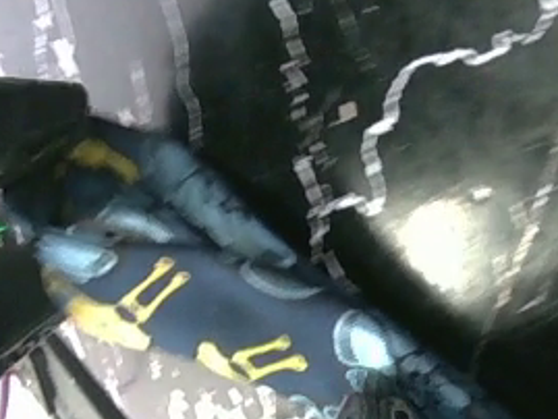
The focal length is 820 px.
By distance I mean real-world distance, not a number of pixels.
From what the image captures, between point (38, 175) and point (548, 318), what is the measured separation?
0.392 feet

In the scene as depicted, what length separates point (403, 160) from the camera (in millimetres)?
124

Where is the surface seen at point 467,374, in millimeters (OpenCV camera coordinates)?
(32, 28, 132)

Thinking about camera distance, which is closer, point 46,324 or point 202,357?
point 202,357

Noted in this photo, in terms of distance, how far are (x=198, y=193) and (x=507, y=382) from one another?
0.079m

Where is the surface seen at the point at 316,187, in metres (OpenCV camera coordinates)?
(0.007, -0.004, 0.148)

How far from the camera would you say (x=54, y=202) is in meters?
0.185

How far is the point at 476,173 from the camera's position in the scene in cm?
11.1

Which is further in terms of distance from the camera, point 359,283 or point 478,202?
point 359,283

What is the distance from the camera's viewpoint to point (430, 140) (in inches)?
4.59

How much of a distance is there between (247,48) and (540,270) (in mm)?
68

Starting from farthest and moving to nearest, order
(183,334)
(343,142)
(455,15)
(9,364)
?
(9,364), (183,334), (343,142), (455,15)

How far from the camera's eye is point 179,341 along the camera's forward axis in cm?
16.7

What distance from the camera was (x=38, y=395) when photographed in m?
0.541

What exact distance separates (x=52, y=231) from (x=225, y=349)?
0.151 ft

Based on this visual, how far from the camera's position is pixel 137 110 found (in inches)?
7.99

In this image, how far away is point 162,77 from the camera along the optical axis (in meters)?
0.183

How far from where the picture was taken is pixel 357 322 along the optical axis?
140mm

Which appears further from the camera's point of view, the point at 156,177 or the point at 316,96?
the point at 156,177

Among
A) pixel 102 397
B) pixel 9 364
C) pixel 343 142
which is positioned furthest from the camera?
pixel 102 397

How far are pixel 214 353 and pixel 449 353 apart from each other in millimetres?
51

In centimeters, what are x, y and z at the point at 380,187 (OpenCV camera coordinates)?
(1.7, -0.3, 13.2)

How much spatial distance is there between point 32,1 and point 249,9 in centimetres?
10.8
